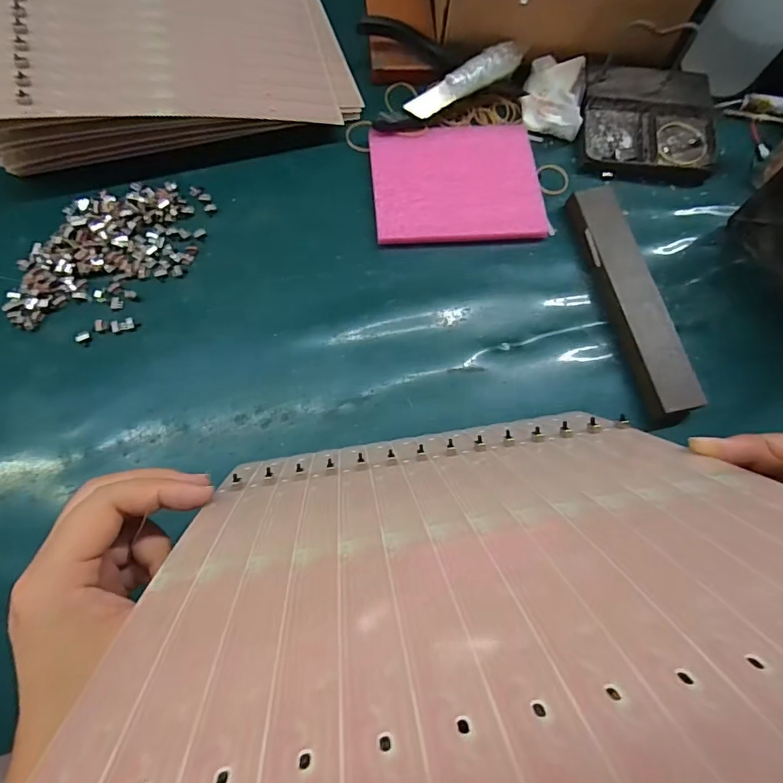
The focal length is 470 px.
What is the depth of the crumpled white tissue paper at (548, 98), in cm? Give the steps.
Edge pixels: (552, 56), (552, 136)
Physical span: about 7.0 cm
Span in the image = 136 - 56 = 80 px
Depth = focal length * physical span / span in the image = 470 * 7.0 / 80 = 41.1 cm
